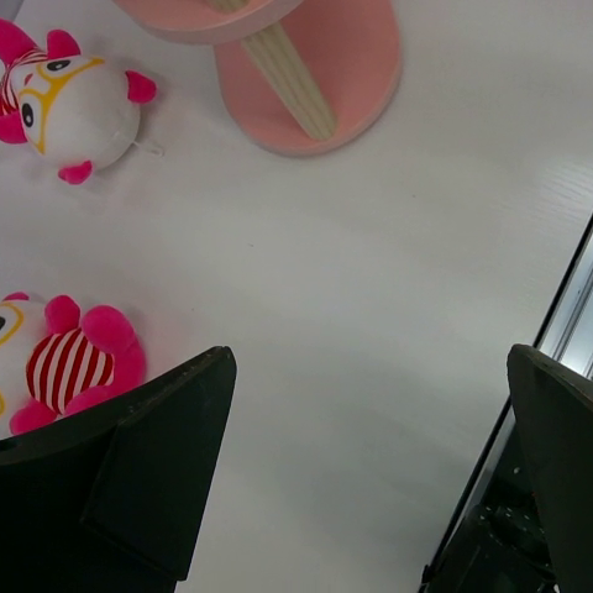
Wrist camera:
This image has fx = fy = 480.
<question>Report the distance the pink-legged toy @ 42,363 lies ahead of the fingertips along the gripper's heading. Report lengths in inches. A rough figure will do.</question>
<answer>6 inches</answer>
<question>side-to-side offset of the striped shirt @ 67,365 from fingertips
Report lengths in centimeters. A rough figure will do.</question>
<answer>left 27 centimeters</answer>
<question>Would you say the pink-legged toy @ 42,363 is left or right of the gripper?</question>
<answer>left</answer>
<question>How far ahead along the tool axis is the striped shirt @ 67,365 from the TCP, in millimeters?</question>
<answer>143 millimeters</answer>
